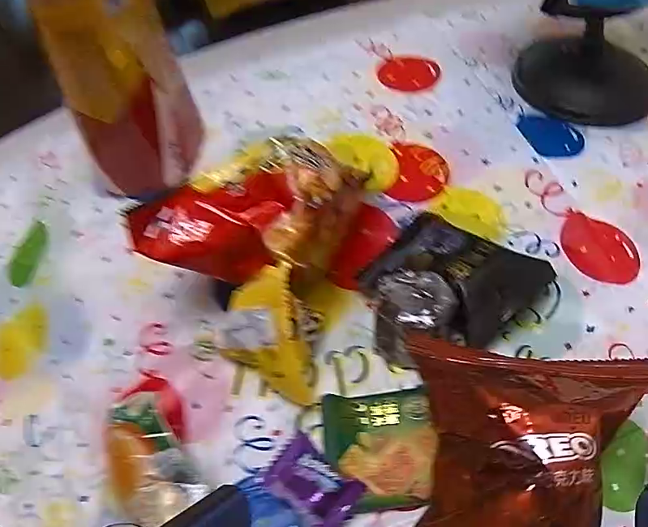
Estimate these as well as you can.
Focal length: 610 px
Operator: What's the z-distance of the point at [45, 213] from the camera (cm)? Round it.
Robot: 38
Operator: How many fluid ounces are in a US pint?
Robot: 16 fluid ounces
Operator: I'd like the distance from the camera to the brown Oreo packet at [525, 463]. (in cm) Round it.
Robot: 18
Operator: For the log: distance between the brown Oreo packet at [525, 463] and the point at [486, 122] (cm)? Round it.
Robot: 23
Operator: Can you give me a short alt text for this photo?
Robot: Assorted snack packets and wrappers scattered on a colourful balloon-print tablecloth.
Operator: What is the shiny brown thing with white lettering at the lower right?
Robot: An Oreo packet
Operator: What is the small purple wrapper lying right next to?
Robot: A green snack packet
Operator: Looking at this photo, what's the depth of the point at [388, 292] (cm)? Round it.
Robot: 25
